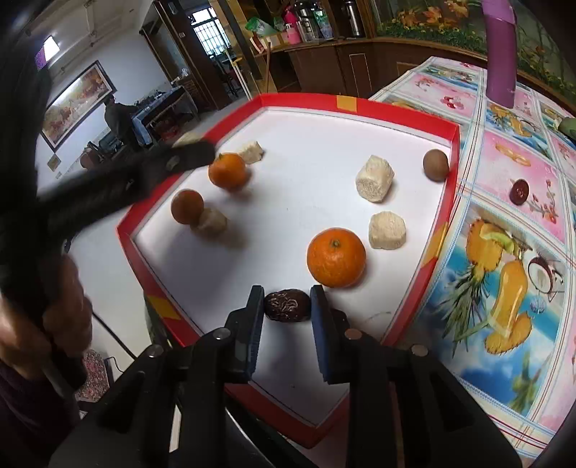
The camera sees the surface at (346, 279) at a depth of eleven centimetres.
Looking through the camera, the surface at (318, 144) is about twenty-one centimetres away.
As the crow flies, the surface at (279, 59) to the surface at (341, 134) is one hundred ninety-five centimetres.
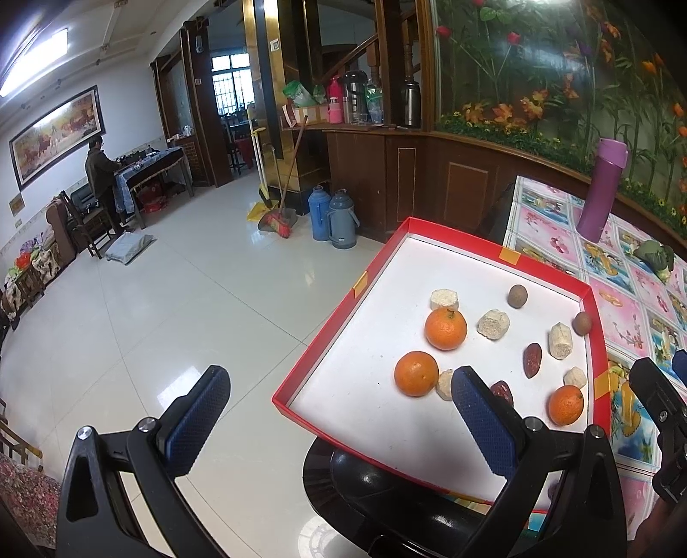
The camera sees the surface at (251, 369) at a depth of one hundred ten centimetres.
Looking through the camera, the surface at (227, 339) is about one hundred twenty-three centimetres away.
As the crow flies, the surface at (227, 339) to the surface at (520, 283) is one hundred twenty-eight centimetres.
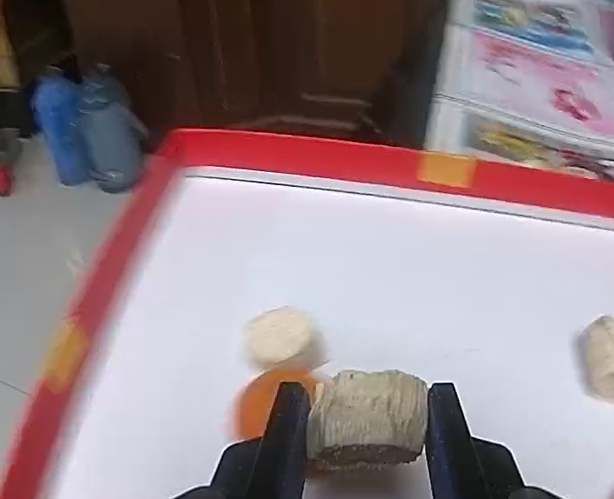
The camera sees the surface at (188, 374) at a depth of twenty centimetres.
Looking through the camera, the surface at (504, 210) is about twenty-six centimetres away.
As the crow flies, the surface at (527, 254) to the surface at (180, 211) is seventeen centimetres.
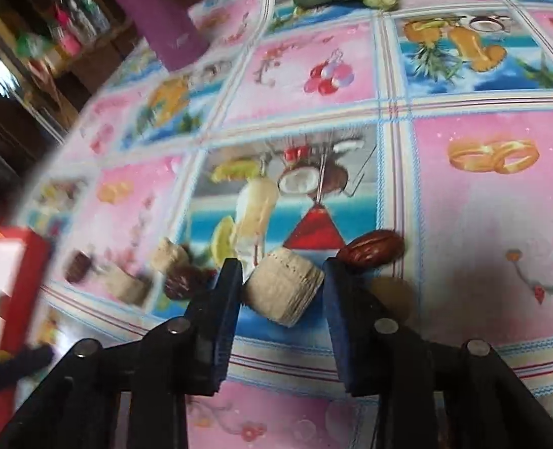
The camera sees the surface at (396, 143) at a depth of sixteen centimetres.
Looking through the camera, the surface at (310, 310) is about fourteen centimetres away.
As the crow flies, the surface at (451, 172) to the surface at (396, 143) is four centimetres.
